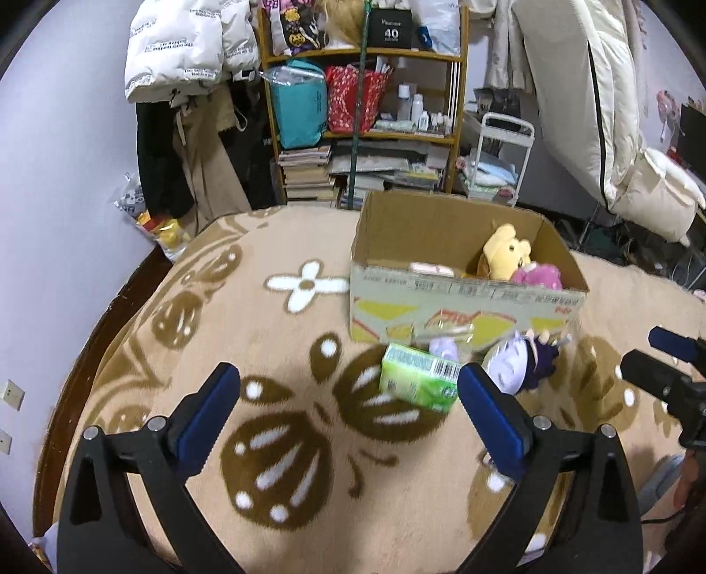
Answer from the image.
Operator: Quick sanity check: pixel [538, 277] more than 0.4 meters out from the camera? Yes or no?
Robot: No.
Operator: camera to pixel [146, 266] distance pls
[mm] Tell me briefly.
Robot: In camera coordinates, pixel [146, 266] has a depth of 991 millimeters.
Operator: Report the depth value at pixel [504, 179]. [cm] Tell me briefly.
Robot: In camera coordinates, pixel [504, 179] has a depth of 79 centimeters.
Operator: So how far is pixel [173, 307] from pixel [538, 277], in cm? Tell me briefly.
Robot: The segment joining pixel [173, 307] and pixel [538, 277] has a length of 47 centimeters.
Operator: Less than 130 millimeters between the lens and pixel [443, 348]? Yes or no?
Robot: No.
